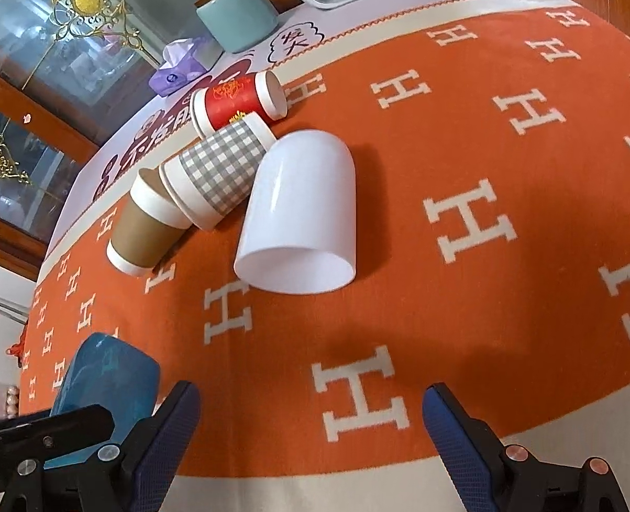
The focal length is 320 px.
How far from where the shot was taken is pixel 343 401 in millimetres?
162

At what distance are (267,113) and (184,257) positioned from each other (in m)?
0.16

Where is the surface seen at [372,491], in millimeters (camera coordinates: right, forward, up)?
(31, 131, -120)

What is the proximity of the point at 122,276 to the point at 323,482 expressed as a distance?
318 mm

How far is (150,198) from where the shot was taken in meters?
0.24

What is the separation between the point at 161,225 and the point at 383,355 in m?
0.21

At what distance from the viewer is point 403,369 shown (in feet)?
0.51

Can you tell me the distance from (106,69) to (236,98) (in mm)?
653

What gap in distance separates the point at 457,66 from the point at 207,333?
32.2 cm

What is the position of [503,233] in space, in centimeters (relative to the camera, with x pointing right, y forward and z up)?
(10.8, 16.3, 1.6)

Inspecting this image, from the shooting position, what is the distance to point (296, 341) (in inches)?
7.56

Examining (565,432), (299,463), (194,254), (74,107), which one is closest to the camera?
(565,432)

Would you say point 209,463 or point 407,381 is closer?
point 407,381

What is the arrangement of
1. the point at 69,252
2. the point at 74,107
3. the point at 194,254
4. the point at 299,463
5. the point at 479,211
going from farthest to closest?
the point at 74,107, the point at 69,252, the point at 194,254, the point at 479,211, the point at 299,463

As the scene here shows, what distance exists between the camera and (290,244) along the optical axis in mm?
153

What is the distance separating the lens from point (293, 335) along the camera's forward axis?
0.20 metres

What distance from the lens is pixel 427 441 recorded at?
13.3 cm

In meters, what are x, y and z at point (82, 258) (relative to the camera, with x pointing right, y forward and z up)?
(-0.388, 0.437, 0.011)

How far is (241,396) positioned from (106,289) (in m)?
0.27

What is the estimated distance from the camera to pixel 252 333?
21.0 cm

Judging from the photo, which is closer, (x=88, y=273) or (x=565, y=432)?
(x=565, y=432)

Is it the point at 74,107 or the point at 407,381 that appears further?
the point at 74,107

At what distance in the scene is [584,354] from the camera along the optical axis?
4.49 inches
